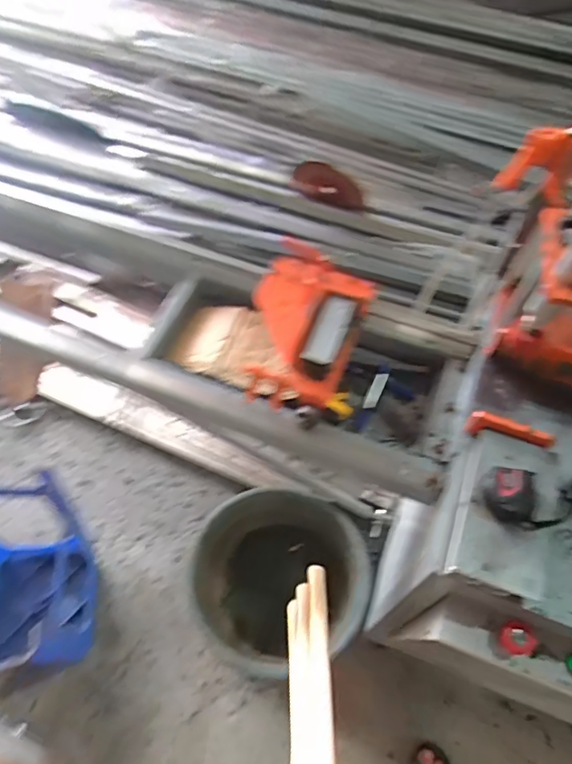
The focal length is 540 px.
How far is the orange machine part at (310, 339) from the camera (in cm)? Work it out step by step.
Edge pixels: (311, 246), (276, 408)
True size ~ 26.9 cm
Apparent size = sqrt((311 - 276)**2 + (408 - 246)**2) = 166 px
Depth = focal length * true size / apparent size = 540 * 26.9 / 166 = 87.5 cm
